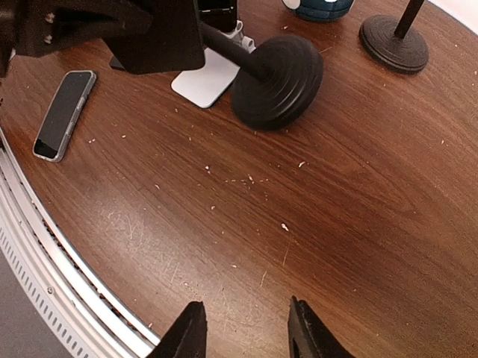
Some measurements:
- To centre the thin black stand @ (390, 40) in the shot, which way should the camera pan, left or right?
= right
- In the camera view, does sliding the phone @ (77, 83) away from the base disc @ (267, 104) mean moving it right or left?
= left
- Is pulling the base disc to the left in the photo a way to move it away from the phone?
= no
